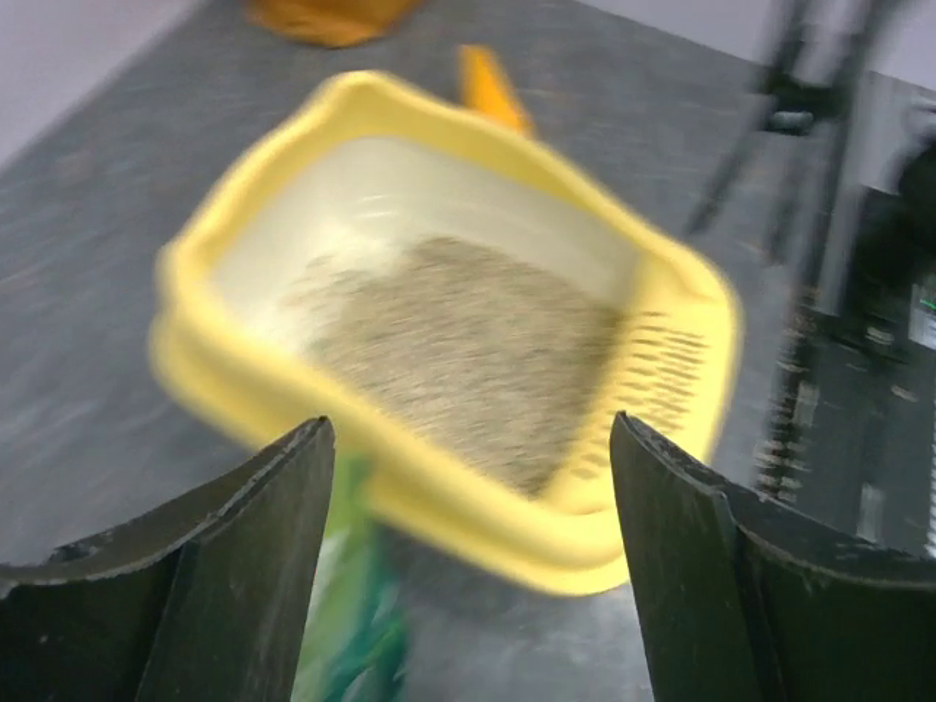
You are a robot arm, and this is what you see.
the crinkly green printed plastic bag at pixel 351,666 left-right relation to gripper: left
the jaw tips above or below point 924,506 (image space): above
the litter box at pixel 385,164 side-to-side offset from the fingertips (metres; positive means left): 0.074
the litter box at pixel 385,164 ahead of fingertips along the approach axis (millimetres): 371
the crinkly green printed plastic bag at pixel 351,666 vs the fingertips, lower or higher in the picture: lower
